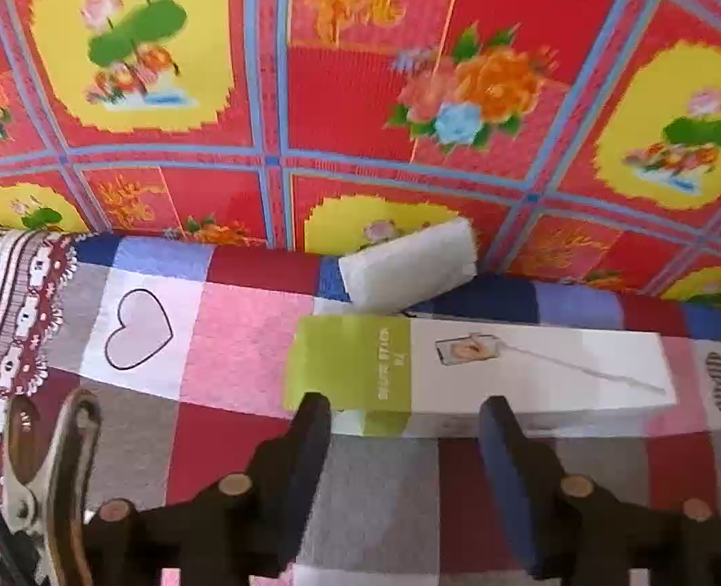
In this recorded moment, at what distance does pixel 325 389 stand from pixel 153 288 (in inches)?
5.58

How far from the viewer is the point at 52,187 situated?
0.766 ft

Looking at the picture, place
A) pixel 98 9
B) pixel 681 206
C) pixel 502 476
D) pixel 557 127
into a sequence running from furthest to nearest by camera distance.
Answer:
1. pixel 681 206
2. pixel 557 127
3. pixel 98 9
4. pixel 502 476

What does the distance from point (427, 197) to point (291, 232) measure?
0.304 feet

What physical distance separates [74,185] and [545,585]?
1.266 ft

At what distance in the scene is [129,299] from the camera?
0.25 meters

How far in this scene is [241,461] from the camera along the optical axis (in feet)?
0.68

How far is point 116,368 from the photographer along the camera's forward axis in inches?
8.78

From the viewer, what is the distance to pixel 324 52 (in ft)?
0.52

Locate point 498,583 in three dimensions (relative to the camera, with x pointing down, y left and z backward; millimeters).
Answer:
(157, -70, -176)

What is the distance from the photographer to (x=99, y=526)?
2.42 inches

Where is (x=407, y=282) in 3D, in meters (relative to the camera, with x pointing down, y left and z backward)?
(-0.006, -0.027, -0.240)

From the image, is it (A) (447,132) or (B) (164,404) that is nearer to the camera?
(A) (447,132)

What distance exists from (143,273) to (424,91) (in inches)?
8.27

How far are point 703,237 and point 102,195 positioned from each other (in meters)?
0.42

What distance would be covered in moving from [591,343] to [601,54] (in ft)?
0.51

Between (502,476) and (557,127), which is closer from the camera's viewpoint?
(502,476)

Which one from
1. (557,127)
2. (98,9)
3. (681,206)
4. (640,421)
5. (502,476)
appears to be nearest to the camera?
(502,476)

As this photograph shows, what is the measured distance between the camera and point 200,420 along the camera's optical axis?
0.706ft

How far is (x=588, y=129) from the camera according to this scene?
175 mm

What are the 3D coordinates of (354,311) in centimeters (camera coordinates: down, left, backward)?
(1.1, 0.4, -25.8)

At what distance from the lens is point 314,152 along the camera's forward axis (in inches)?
8.27
